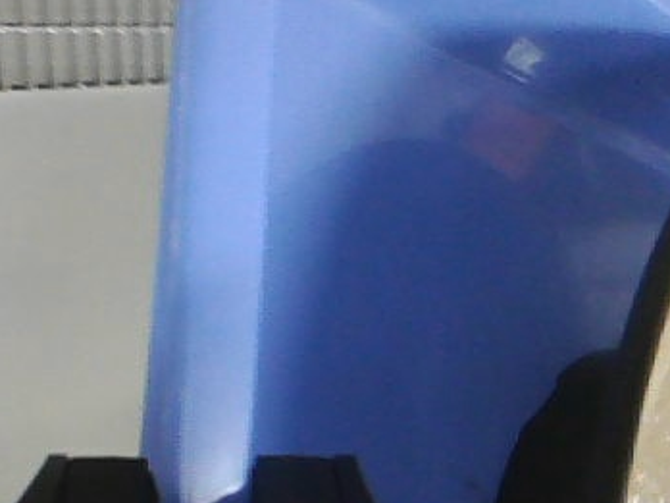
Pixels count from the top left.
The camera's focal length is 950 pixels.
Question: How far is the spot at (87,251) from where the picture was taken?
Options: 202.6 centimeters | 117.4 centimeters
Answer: 117.4 centimeters

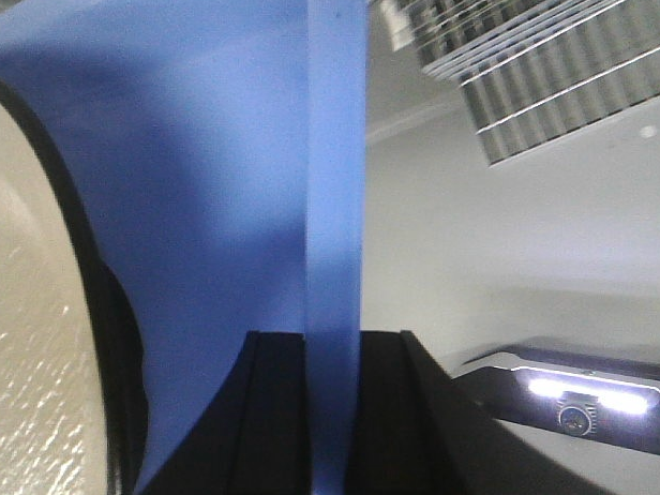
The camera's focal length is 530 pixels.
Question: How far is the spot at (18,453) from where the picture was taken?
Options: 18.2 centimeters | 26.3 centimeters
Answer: 18.2 centimeters

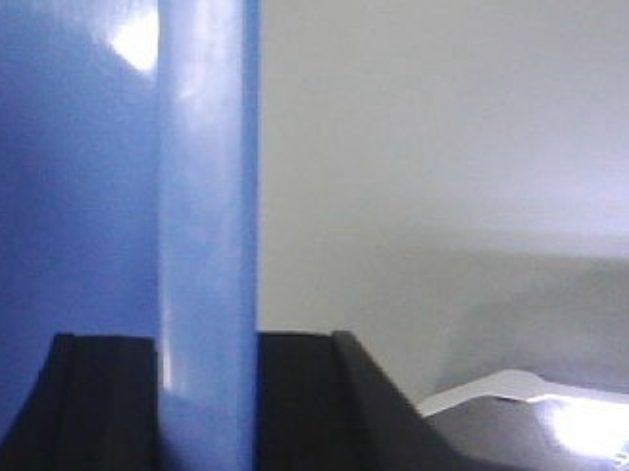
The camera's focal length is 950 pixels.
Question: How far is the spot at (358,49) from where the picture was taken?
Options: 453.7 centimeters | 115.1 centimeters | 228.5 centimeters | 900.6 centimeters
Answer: 115.1 centimeters

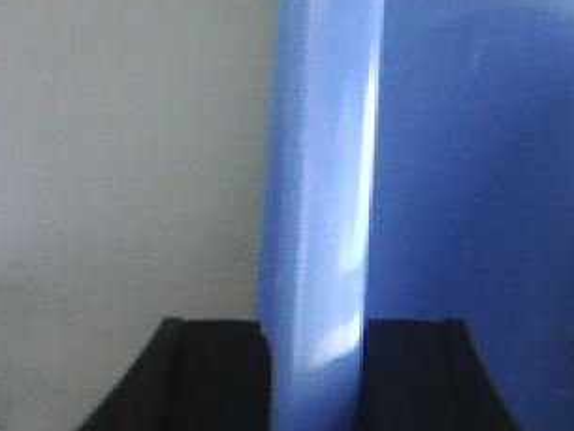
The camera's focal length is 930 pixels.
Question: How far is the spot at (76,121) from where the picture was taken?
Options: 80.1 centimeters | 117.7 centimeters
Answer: 117.7 centimeters

